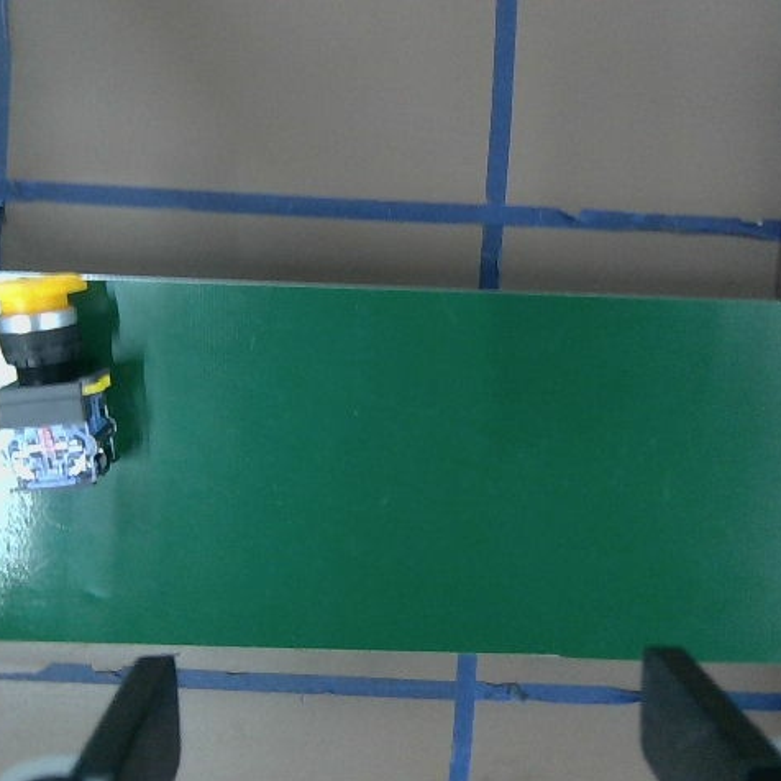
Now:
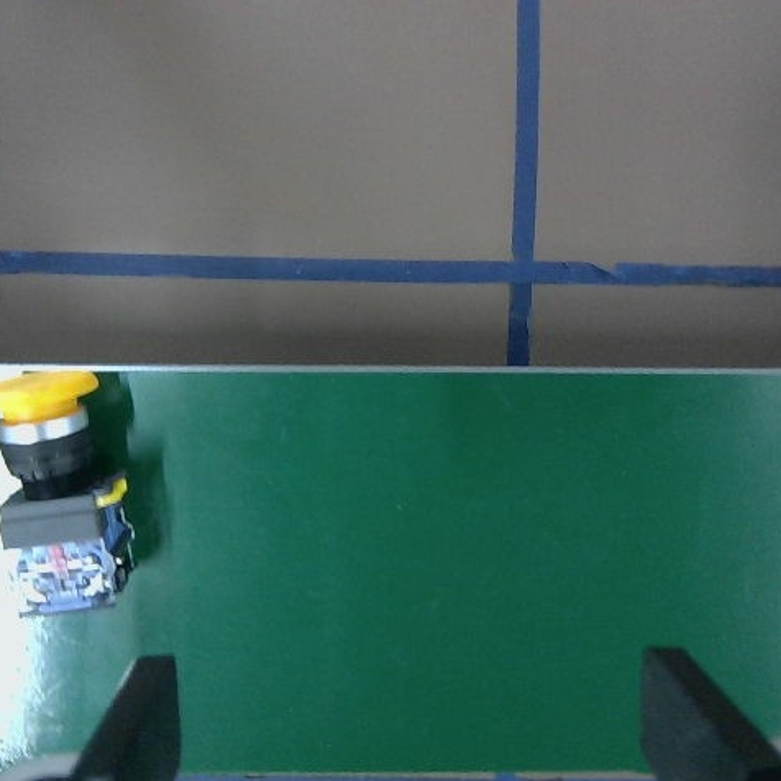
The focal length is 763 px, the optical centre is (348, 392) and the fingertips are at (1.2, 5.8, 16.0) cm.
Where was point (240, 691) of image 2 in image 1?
[208, 574]
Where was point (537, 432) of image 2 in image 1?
[492, 347]
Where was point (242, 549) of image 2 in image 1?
[213, 445]
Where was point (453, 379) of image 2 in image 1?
[407, 297]
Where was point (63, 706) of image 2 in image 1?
[47, 582]
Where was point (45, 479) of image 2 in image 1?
[37, 367]
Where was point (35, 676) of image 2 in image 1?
[23, 554]
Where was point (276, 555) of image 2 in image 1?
[243, 452]
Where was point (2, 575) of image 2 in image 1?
out of view
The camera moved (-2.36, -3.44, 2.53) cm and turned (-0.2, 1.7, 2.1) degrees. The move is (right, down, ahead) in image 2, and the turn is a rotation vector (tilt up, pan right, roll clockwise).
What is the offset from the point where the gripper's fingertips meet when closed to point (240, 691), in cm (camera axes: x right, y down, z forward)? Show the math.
Same point in image 1: (208, 574)
Lens distortion: small
Corrected for the turn = (208, 574) rotated by (0.2, -1.7, -2.1) degrees = (191, 578)
Shift in y = 578 − 691 = -113 px
Pixels from centre = 578 − 392 = 186 px
Depth = (focal length × move down − pixels from centre × move ahead) ÷ shift = (763 × (-3.44) − 186 × 2.53) ÷ (-113) = (-2624.72 − 470.58) ÷ (-113) = -3095.3 ÷ (-113) = 27.4 cm
Right of the camera = (x − centre x) × depth ÷ focal length = (240 − 348) × 27.4 ÷ 763 = -3.9 cm
Down from the camera = (y − centre y) × depth ÷ focal length = (691 − 392) × 27.4 ÷ 763 = 10.7 cm
From the fingertips = (right, down, depth) − fingertips = (-3.9, 10.7, 27.4) − (1.2, 5.8, 16.0) = (-5.1, 4.9, 11.4) cm
Between the fingers? no
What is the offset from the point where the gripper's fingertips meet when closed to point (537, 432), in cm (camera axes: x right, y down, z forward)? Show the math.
Same point in image 1: (492, 347)
Lens distortion: small
Corrected for the turn = (492, 347) rotated by (0.2, -1.7, -2.1) degrees = (467, 340)
Shift in y = 340 − 432 = -92 px
Pixels from centre = 340 − 392 = -52 px
Depth = (focal length × move down − pixels from centre × move ahead) ÷ shift = (763 × (-3.44) − (-52) × 2.53) ÷ (-92) = (-2624.72 − (-131.56)) ÷ (-92) = -2493.16 ÷ (-92) = 27.1 cm
Right of the camera = (x − centre x) × depth ÷ focal length = (537 − 348) × 27.1 ÷ 763 = 6.7 cm
Down from the camera = (y − centre y) × depth ÷ focal length = (432 − 392) × 27.1 ÷ 763 = 1.4 cm
From the fingertips = (right, down, depth) − fingertips = (6.7, 1.4, 27.1) − (1.2, 5.8, 16.0) = (5.5, -4.4, 11.1) cm
Between the fingers? no
